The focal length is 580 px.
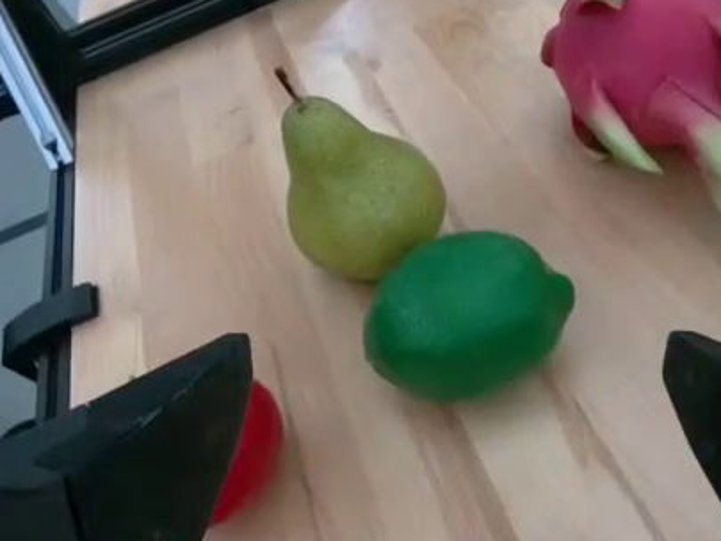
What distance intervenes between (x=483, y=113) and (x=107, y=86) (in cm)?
33.3

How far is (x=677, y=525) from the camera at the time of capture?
19.9cm

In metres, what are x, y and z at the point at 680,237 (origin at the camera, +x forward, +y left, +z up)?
(0.263, -0.153, 0.016)

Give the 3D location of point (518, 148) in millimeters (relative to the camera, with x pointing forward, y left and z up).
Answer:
(325, -92, 70)

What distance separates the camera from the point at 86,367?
323 millimetres

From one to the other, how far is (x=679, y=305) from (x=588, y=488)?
0.301 feet

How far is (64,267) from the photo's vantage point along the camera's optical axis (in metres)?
0.38

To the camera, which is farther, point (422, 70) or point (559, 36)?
point (422, 70)

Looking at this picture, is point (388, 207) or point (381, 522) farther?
point (388, 207)

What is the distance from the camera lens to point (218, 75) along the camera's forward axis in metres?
0.46

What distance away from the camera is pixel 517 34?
38.8 centimetres

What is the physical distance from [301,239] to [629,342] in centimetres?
15.7

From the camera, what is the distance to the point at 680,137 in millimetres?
242

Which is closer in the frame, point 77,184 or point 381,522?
point 381,522

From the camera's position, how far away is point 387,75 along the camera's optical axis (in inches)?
15.81

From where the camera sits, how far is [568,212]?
0.29 meters

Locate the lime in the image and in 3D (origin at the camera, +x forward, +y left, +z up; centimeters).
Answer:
[465, 314], at (21.3, -3.9, -1.6)

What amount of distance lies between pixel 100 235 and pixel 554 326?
29.9 centimetres
